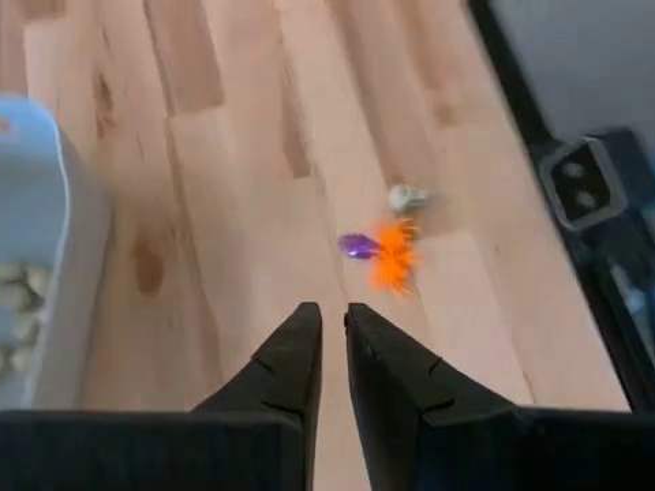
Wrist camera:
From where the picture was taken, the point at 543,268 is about 10.9 inches away.
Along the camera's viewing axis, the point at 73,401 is 9.1 inches out.
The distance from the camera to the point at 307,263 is 10.6 inches.
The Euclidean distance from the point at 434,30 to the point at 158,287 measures 10.2 inches.
